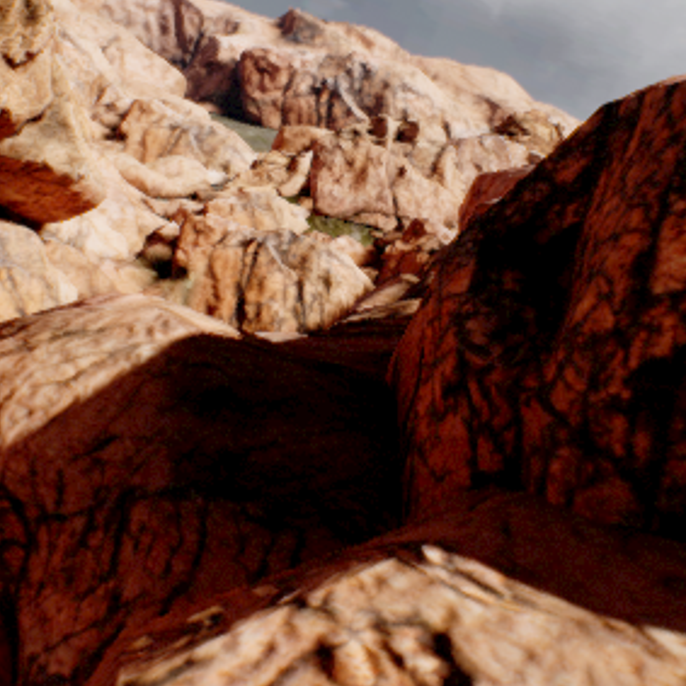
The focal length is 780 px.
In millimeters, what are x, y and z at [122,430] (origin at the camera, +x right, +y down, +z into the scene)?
(-3850, 1359, 14041)

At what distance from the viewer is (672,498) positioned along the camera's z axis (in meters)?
8.41

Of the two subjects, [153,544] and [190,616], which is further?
[153,544]

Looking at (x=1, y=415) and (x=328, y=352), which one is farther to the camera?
(x=328, y=352)

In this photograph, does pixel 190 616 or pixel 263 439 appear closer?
pixel 190 616

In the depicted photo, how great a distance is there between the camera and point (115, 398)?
14.8 m

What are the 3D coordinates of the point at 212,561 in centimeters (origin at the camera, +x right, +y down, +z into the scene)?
(-186, 293, 1182)

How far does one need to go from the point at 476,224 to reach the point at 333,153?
48.1 meters

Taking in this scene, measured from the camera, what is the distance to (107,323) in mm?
17082

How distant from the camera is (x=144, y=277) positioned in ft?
152

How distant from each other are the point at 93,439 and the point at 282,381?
4.05 m

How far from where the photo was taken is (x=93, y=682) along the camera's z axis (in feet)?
24.7

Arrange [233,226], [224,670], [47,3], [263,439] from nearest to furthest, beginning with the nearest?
[224,670], [263,439], [47,3], [233,226]

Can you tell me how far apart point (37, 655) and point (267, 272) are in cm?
3403

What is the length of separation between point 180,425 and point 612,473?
8023 mm

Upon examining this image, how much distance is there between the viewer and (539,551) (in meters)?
8.10

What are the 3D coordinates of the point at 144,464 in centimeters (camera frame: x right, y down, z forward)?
(-330, 184, 1346)

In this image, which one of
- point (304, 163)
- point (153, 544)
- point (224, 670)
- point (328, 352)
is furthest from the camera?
point (304, 163)

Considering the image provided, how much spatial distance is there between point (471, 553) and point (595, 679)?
184 cm

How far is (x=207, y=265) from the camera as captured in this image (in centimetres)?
4544

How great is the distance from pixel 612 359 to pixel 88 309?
13.9 metres

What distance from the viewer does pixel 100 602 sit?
39.1ft

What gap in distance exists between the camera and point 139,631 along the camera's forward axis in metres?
7.85
